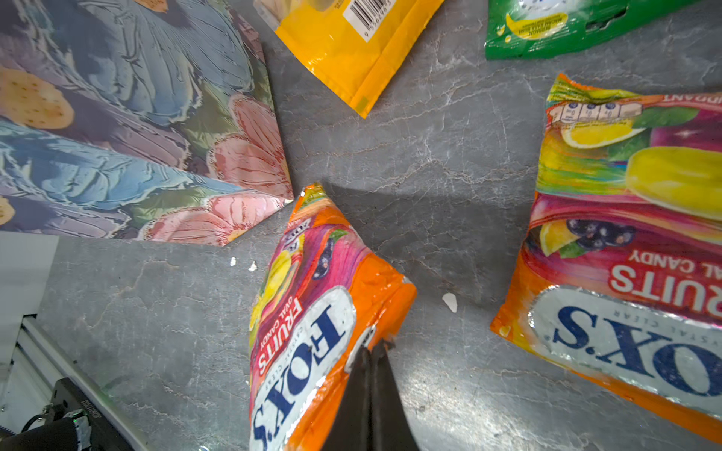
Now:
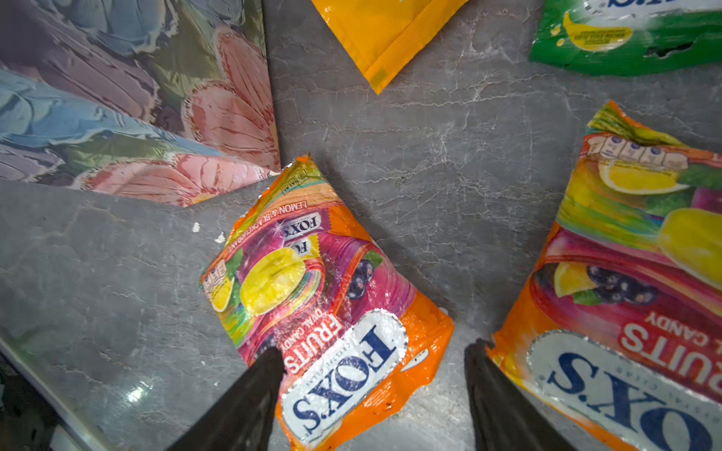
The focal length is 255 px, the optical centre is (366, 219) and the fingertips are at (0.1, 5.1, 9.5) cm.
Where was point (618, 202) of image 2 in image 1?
[583, 158]
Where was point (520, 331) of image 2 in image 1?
[519, 297]
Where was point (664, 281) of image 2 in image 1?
[639, 219]
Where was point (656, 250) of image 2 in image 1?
[625, 192]
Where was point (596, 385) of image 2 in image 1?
[600, 334]
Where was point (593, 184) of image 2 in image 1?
[558, 148]
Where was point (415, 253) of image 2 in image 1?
[417, 247]
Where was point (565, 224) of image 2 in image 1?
[542, 189]
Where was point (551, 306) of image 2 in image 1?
[542, 267]
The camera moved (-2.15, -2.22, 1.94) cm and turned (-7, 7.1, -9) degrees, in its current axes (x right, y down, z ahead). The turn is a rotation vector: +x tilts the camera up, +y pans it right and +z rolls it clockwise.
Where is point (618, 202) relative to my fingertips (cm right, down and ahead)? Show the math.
In image 1: (583, 158)
Lens distortion: small
Corrected for the turn = (583, 158) rotated by (7, -7.1, 9) degrees = (547, 162)
Disparity in x = 547 - 618 = -71 px
Pixels from centre = 547 - 366 = 181 px
Depth = (focal length * move right - pixels from centre * move ahead) / disparity = (255 * (-2.15) - 181 * 1.94) / (-71) = (-548.25 - 351.14) / (-71) = -899.39 / (-71) = 12.7 cm
Right of the camera: about 12.6 cm
Down from the camera: about -0.7 cm
From the fingertips = (right, down, depth) - fingertips = (12.6, -0.7, 12.7) - (0.1, 5.1, 9.5) = (12.5, -5.8, 3.2) cm
Between the fingers? no
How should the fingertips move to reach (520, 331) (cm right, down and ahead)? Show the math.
In image 1: (519, 297)
Lens distortion: small
Corrected for the turn = (519, 297) rotated by (7, -7.1, 9) degrees = (465, 279)
Disparity in x = 465 - 520 = -55 px
Pixels from centre = 465 - 366 = 99 px
Depth = (focal length * move right - pixels from centre * move ahead) / disparity = (255 * (-2.15) - 99 * 1.94) / (-55) = (-548.25 - 192.06) / (-55) = -740.31 / (-55) = 13.5 cm
Right of the camera: about 8.1 cm
Down from the camera: about 5.6 cm
From the fingertips = (right, down, depth) - fingertips = (8.1, 5.6, 13.5) - (0.1, 5.1, 9.5) = (8.0, 0.5, 4.0) cm
Between the fingers? no
